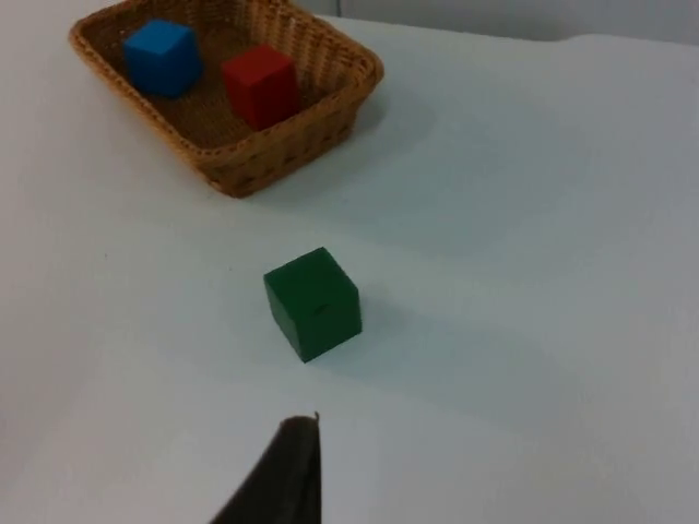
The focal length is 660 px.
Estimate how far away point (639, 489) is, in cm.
39.0
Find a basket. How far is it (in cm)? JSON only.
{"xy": [274, 165], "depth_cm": 56.6}
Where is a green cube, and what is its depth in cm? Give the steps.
Pixel: (312, 304)
Edge pixels: (294, 260), (336, 345)
Size in the image = √((336 - 294)² + (345 - 260)²) = 95 px
Physical size ≈ 6.7 cm
Distance from the camera = focal length · physical size / size in the image = 660 · 6.7 / 95 = 46.5 cm
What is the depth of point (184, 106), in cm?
65.3
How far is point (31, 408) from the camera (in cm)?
45.6
